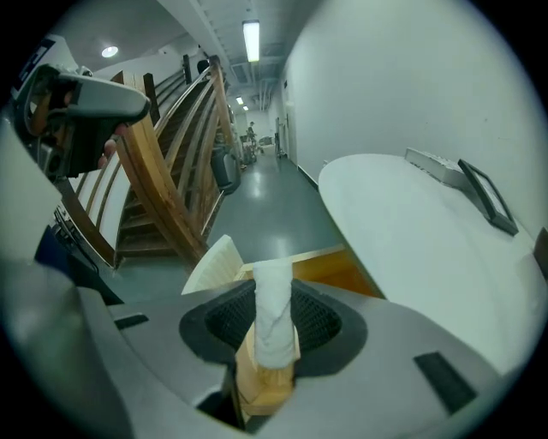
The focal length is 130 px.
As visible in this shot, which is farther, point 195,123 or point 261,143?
point 261,143

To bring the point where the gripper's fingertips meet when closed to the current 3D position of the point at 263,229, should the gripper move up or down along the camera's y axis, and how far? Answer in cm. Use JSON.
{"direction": "down", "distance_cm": 6.6}

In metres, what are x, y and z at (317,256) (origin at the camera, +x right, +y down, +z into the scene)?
(0.076, 0.071, 0.219)

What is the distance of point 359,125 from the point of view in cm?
66.8

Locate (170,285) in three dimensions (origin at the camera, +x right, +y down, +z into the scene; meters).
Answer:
(-0.777, 0.511, 0.751)

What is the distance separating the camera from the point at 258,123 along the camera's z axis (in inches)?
142.88

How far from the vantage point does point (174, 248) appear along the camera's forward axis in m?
0.669

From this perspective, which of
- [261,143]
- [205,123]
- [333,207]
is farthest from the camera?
[261,143]

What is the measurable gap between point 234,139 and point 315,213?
77.39 inches

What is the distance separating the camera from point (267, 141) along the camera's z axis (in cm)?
401.5

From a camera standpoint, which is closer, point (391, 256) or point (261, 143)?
point (391, 256)

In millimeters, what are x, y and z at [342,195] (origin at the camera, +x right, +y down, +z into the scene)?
(79, -24, 139)

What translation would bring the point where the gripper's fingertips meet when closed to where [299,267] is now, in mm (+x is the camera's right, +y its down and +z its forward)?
(53, 42, 124)

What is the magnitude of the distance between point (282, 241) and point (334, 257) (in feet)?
2.918

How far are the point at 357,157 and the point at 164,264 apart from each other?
142.1 cm

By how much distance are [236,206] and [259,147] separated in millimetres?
3144

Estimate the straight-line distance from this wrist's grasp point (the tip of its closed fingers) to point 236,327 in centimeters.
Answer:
4.6

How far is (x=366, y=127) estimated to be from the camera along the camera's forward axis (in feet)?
2.019

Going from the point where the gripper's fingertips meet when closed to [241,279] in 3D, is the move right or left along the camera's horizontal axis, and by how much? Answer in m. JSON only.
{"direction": "left", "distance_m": 0.049}

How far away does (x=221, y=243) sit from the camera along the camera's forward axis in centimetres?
18.4

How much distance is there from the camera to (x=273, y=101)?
2881mm

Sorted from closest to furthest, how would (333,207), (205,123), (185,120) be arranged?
(333,207), (185,120), (205,123)

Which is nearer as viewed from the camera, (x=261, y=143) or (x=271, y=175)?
(x=271, y=175)

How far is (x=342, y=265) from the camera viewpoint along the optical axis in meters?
0.255

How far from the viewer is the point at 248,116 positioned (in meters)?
3.447

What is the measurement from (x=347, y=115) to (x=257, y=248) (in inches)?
50.30

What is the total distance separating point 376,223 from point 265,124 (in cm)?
469.3
